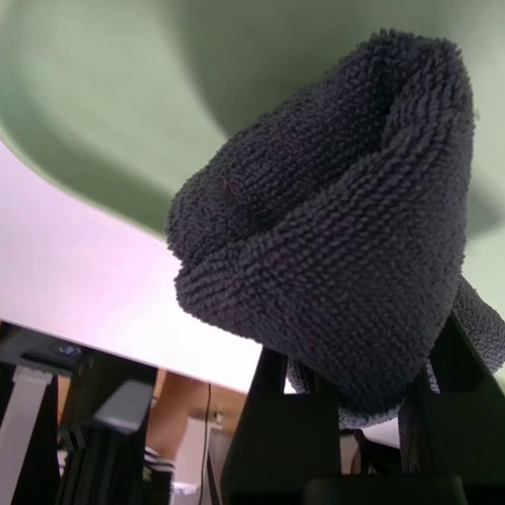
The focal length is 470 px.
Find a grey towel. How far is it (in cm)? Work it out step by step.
Position in the image: (319, 213)
Opposite edges: (258, 340), (460, 57)
Size in pixels = √((460 − 258)² + (340 − 57)²) = 348 px
True size ≈ 6.2 cm
Distance from the camera = focal length × true size / size in pixels = 470 × 6.2 / 348 = 8.4 cm
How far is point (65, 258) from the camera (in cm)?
17.7
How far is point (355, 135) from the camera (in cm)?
8.8
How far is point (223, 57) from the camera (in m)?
0.103
